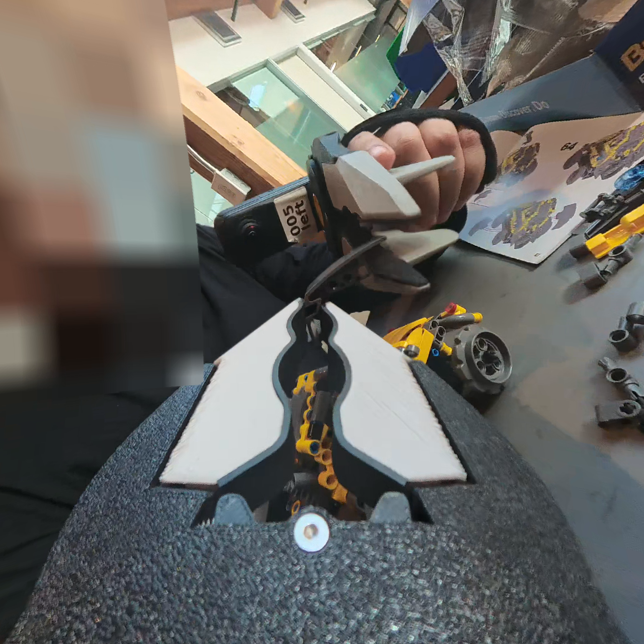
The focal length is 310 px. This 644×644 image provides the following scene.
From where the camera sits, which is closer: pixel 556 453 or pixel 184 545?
pixel 184 545

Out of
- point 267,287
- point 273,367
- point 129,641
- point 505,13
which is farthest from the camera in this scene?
point 267,287

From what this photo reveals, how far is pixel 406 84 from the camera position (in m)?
0.778

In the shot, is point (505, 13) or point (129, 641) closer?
point (129, 641)

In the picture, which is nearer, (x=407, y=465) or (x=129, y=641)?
(x=129, y=641)

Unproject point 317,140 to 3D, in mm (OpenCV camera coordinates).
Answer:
(-3, -106, 188)

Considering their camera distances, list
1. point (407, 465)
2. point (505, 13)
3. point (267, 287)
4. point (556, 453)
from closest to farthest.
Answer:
point (407, 465) < point (556, 453) < point (505, 13) < point (267, 287)

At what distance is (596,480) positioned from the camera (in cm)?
12.0

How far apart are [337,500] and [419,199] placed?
0.195m

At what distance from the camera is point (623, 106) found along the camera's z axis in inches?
9.26

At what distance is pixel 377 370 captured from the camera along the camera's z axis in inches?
3.67

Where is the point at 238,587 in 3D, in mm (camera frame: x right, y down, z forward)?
(-12, 39, 43)

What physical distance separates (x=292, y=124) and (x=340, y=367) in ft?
15.415

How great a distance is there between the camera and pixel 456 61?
0.418 m

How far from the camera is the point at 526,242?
243 mm

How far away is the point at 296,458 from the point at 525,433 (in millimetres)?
116

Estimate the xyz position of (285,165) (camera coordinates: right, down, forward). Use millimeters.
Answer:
(-129, -541, 1100)

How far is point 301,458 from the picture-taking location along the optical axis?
16.0 cm

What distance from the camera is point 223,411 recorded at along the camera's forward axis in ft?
0.254

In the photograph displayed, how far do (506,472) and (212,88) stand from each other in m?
4.344

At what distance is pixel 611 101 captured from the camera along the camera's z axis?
239 mm

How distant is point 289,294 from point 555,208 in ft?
1.171

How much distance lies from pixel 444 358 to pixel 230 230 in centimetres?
17.7
